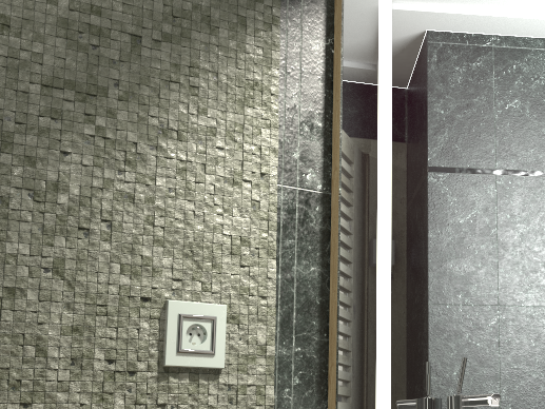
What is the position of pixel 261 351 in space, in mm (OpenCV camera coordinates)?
(-21, 304, 1922)

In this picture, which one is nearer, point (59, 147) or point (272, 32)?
point (59, 147)

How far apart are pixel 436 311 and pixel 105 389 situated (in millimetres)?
757

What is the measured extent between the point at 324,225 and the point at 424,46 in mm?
528

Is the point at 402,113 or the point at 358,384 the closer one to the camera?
the point at 358,384

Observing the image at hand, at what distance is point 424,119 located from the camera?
2.19 m

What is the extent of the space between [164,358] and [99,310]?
0.50ft

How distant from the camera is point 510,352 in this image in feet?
7.07

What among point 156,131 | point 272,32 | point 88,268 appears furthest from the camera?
point 272,32

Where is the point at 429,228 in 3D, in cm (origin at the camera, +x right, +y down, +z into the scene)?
(36, 5, 213)

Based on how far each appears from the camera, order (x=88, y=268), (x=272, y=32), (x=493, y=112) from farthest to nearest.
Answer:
(x=493, y=112)
(x=272, y=32)
(x=88, y=268)

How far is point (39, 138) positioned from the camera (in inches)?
71.8

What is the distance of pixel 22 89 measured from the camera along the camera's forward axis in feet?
6.00

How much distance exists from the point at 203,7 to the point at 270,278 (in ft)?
1.94

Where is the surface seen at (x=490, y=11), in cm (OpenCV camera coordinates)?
(56, -50, 236)

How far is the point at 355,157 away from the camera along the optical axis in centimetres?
208

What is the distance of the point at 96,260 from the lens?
1820mm

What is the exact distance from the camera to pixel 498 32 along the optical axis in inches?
92.8

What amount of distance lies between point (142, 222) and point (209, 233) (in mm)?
137

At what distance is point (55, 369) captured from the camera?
174 centimetres

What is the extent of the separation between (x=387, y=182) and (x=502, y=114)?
0.42 m

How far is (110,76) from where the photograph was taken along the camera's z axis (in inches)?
75.3

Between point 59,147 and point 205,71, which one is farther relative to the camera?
point 205,71
